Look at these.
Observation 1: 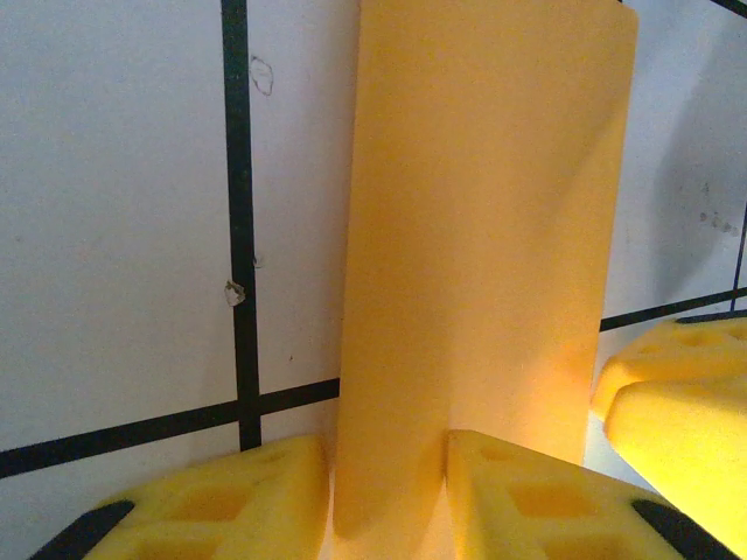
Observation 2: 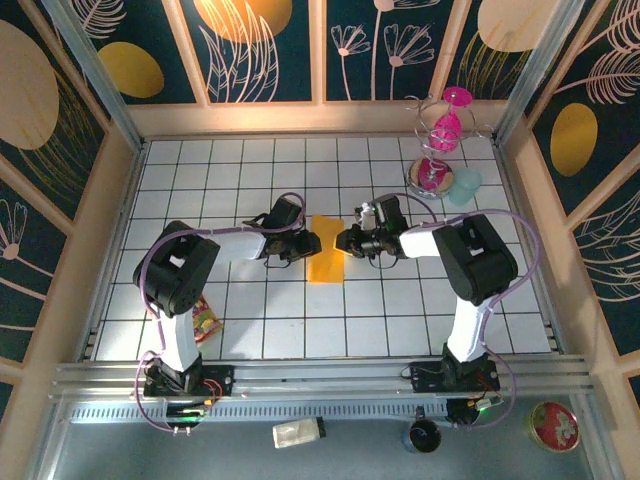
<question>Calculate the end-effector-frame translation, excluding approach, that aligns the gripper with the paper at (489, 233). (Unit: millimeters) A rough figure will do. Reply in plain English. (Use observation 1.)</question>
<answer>25 millimetres to the right and 35 millimetres up, then it's aligned.</answer>
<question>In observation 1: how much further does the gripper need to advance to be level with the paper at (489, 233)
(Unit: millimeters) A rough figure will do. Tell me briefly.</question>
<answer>Roughly 31 millimetres.</answer>
